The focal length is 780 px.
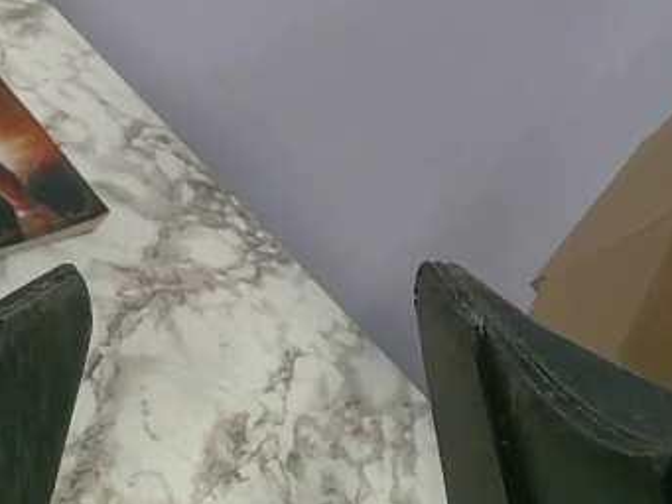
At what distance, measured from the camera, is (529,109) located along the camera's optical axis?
82.3cm

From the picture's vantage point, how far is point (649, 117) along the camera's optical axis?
0.797 m

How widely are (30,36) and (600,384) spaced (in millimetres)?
796

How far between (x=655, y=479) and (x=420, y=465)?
2.367 ft

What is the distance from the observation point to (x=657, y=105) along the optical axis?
2.602ft

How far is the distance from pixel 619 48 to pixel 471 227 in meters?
0.241

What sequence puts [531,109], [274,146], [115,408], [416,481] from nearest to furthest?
[115,408]
[416,481]
[531,109]
[274,146]

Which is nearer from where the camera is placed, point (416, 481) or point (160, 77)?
point (416, 481)

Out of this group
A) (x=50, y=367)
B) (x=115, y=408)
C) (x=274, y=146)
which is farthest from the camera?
(x=274, y=146)

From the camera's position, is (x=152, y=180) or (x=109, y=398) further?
(x=152, y=180)

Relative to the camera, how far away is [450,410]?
12.6 centimetres

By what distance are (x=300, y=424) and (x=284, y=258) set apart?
0.255 metres

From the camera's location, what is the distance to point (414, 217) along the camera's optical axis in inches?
34.55

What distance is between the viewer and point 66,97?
727mm

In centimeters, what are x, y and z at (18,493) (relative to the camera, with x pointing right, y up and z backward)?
(-4.5, -3.4, -11.0)

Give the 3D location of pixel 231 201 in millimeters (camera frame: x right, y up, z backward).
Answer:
(-117, 57, -859)

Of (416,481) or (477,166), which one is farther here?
(477,166)

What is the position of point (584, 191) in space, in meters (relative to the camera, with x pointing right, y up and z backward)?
(0.262, 0.065, -0.831)

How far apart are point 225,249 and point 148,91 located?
0.269 metres

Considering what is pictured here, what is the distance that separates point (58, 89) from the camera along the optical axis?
2.384 feet

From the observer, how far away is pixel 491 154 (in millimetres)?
843

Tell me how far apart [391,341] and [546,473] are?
0.840m

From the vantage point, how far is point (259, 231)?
2.801 ft
